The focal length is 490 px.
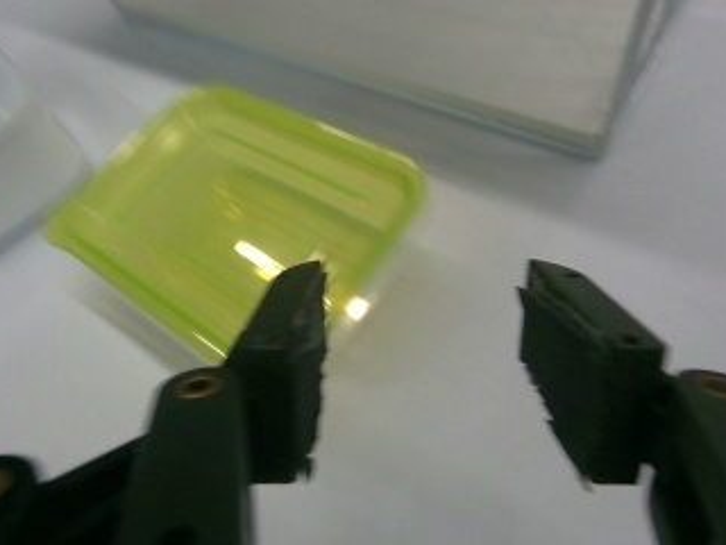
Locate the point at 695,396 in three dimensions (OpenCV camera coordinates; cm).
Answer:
(4.5, 1.7, 6.4)

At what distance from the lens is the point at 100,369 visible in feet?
0.80

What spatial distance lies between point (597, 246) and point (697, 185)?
58mm

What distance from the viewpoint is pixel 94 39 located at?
1.300 feet

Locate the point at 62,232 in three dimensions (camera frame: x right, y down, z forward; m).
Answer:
(-0.133, -0.018, 0.222)

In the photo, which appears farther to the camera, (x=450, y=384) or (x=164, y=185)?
(x=164, y=185)

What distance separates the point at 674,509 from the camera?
0.06 metres

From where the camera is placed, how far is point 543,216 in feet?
0.76

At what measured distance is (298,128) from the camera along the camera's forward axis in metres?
0.23

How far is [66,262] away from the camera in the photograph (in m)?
0.28

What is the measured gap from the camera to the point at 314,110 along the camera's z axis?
303mm

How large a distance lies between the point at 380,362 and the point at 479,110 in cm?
14.7

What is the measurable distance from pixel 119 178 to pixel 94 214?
0.02 m

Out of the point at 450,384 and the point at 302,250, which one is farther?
the point at 302,250

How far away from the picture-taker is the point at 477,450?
0.19 metres

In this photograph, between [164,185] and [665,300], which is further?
[164,185]

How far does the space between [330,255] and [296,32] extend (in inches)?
6.86
